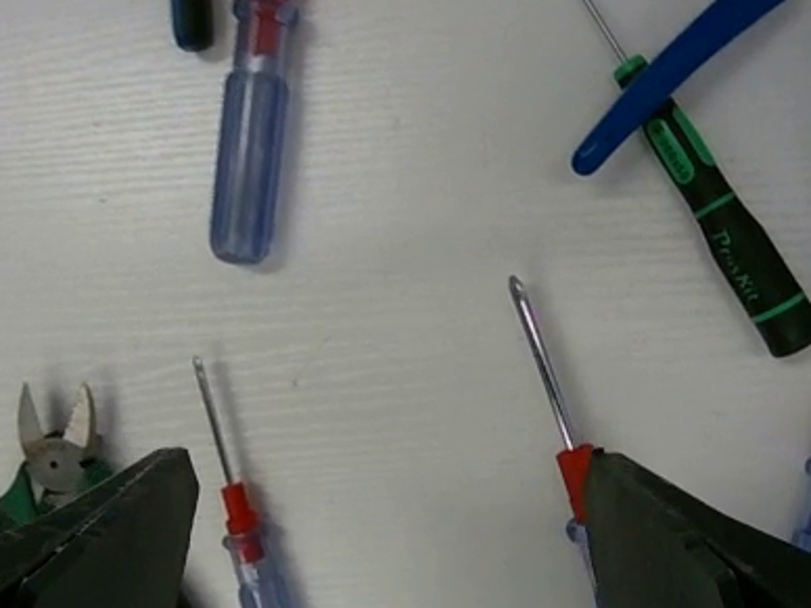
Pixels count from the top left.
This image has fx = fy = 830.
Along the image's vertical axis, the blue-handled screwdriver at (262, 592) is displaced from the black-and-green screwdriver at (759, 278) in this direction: down.
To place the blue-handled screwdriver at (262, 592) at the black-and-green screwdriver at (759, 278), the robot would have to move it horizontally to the right in the image.
